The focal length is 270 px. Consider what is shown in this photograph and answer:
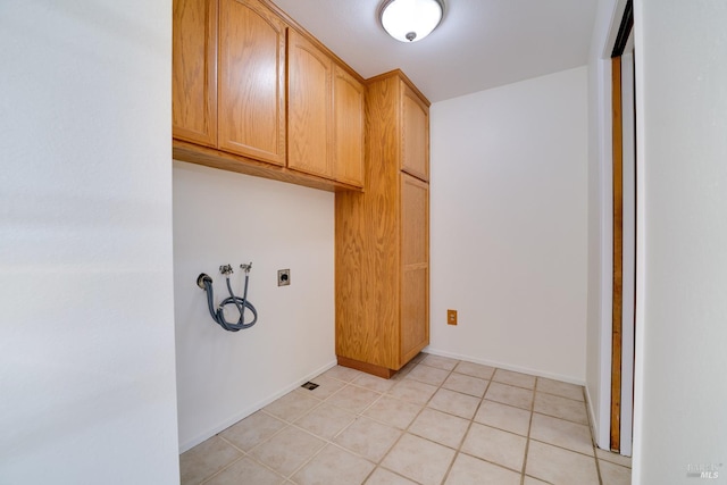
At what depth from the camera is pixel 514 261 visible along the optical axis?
2156mm

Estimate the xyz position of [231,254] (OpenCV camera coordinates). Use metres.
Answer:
(-0.76, 0.07, 1.56)

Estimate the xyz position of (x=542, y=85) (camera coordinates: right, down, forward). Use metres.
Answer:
(1.36, -1.19, 2.05)

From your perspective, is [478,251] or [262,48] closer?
[262,48]

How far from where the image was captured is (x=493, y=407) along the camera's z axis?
1.69m

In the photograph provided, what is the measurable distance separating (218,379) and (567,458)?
1.80 m

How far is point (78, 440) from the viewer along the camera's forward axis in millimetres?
529

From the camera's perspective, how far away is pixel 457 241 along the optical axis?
2.38 meters

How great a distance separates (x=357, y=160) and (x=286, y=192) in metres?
0.57

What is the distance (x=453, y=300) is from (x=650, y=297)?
5.90 feet

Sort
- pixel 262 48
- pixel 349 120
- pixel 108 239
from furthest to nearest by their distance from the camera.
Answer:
1. pixel 349 120
2. pixel 262 48
3. pixel 108 239

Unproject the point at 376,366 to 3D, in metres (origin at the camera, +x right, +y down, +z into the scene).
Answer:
(0.10, 0.96, 2.08)

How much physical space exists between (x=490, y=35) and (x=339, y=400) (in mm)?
2474

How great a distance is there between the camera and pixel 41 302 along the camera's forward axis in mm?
496

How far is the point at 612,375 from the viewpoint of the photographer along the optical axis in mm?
1267

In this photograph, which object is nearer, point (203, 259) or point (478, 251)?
point (203, 259)

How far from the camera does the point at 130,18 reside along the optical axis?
2.00 feet

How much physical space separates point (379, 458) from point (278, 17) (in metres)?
2.33

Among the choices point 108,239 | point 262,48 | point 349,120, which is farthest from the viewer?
point 349,120

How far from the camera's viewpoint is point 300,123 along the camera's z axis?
1.59 meters

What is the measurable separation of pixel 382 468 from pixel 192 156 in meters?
1.67

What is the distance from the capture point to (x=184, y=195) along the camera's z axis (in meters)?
1.35

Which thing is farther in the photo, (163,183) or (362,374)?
(362,374)
